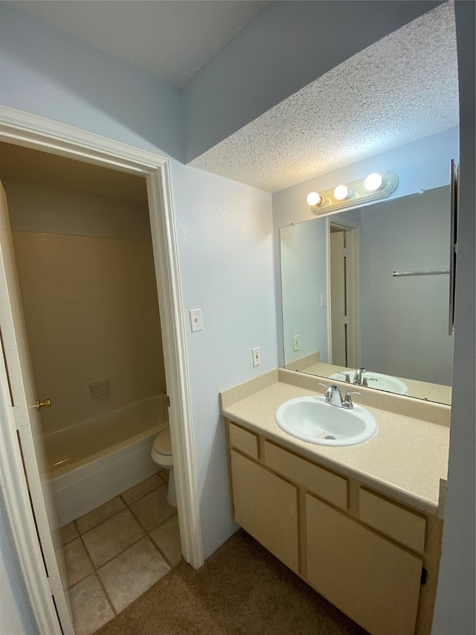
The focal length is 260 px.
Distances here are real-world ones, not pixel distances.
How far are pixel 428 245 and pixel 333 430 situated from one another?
1027mm

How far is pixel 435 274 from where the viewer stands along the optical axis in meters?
1.20

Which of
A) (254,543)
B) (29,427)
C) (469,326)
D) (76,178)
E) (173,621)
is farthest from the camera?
(76,178)

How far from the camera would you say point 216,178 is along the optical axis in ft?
4.52

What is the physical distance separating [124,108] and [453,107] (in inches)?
48.6

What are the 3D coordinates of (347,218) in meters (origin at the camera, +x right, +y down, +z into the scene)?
(0.61, -0.55, 1.43)

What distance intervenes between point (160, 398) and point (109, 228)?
5.97ft

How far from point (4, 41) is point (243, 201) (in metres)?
1.06

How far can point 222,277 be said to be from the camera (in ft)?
4.66

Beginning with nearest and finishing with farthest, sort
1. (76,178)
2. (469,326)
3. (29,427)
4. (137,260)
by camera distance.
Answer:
(469,326)
(29,427)
(76,178)
(137,260)

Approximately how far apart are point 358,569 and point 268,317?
1.24 meters

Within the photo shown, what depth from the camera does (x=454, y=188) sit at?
703 mm

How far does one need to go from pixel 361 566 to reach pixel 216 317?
1194 millimetres

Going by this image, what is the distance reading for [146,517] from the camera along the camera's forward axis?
5.77 ft

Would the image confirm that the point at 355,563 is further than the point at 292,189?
No

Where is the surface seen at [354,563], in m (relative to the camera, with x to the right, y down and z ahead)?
(0.45, 0.96, 1.00)

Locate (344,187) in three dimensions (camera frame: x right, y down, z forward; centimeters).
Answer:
(55, -67, 132)

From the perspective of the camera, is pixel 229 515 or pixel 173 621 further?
pixel 229 515

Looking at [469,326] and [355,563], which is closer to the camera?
[469,326]

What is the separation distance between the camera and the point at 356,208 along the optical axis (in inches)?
54.2

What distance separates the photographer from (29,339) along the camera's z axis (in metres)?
2.04

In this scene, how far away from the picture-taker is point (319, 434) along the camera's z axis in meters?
1.37

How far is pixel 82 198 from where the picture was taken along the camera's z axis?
89.0 inches
